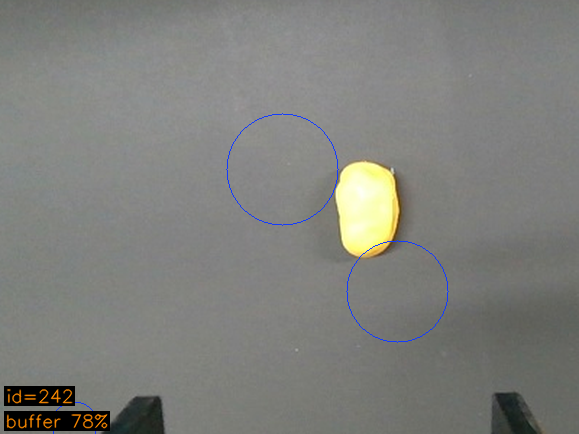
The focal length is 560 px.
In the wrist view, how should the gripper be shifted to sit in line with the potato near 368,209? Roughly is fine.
1 cm right, 4 cm up

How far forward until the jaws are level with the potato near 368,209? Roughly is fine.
38 cm

